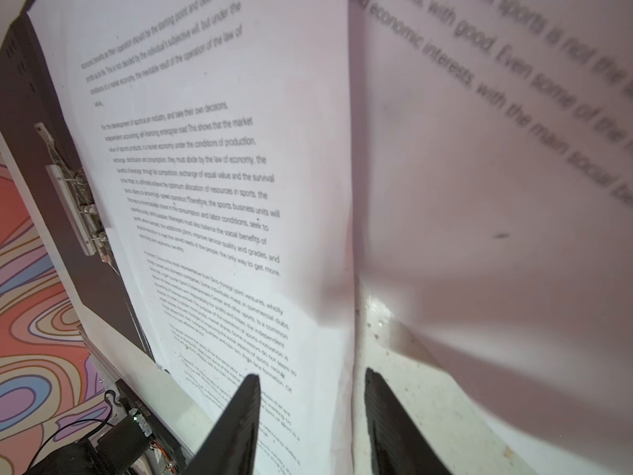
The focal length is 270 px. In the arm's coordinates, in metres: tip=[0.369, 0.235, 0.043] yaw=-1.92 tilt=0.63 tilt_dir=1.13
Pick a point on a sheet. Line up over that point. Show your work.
Sheet: pixel (203, 94)
Going straight down, the gripper lands at: (342, 340)
Offset right in the image ≈ -0.064 m
Offset up in the image ≈ 0.090 m
Image right, in the arm's axes = (cos(yaw), sin(yaw)) = (cos(-1.92), sin(-1.92)) = (-0.342, -0.940)
Image up, in the arm's axes = (-sin(yaw), cos(yaw)) = (0.940, -0.342)
Move = offset right × image right + offset up × image up = -0.064 × (-0.342, -0.940) + 0.090 × (0.940, -0.342) = (0.106, 0.029) m
Goal = tip + move = (0.369, 0.235) + (0.106, 0.029) = (0.475, 0.264) m
Length of the move = √(0.106² + 0.029²) = 0.110 m
Lined up to begin with (within 0.02 m)? 0.110 ≥ 0.02, so no
